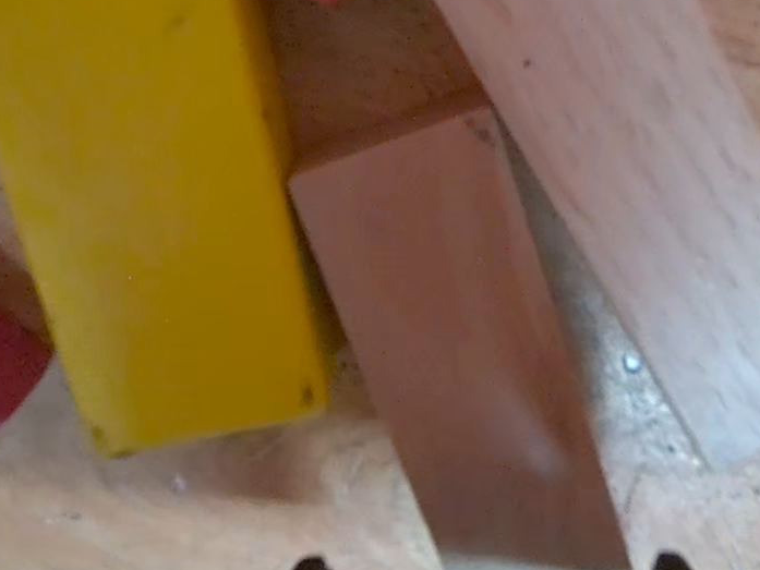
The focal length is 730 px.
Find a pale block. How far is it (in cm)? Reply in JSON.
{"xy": [451, 340], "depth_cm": 9.0}
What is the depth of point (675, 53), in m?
0.08
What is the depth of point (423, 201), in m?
0.09
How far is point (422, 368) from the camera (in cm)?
9.1
